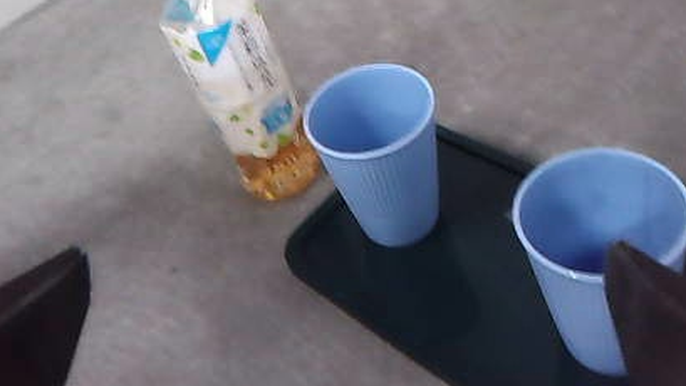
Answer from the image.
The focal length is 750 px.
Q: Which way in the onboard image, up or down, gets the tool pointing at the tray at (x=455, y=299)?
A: down
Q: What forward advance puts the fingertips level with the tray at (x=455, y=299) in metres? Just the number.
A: 0.292
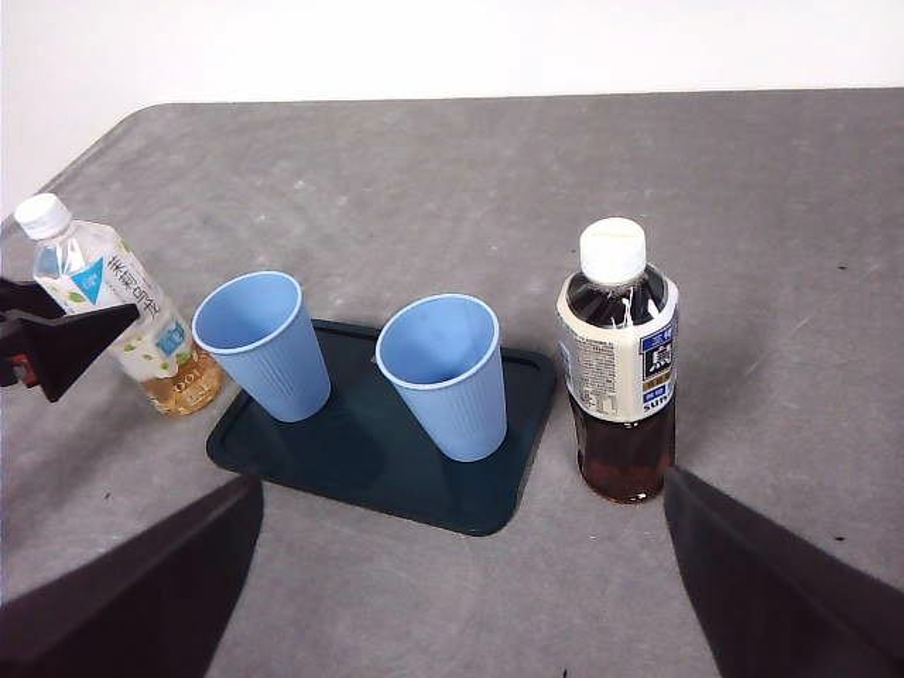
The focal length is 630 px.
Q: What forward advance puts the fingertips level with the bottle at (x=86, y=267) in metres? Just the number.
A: 0.335
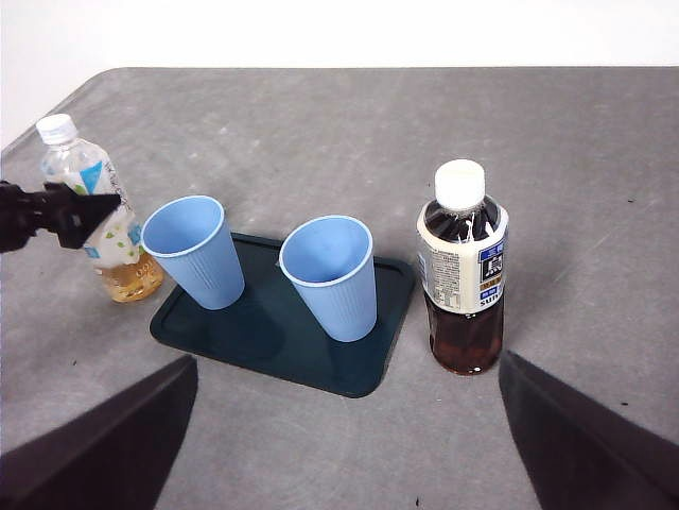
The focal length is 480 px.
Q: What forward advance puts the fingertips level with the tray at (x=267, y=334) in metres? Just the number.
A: 0.328
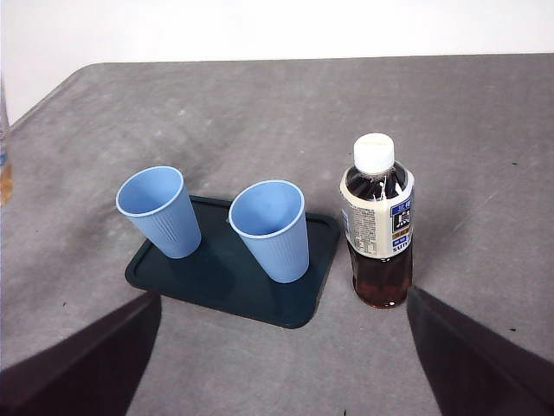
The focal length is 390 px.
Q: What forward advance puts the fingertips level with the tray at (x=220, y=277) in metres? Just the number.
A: 0.326
